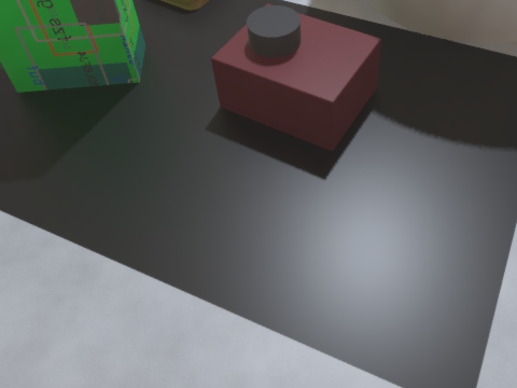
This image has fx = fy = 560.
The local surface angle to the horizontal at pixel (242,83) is 90°.
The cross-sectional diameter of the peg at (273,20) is 36 millimetres.
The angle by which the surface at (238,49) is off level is 0°.
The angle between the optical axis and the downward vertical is 37°.
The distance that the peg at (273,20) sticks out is 17 millimetres.
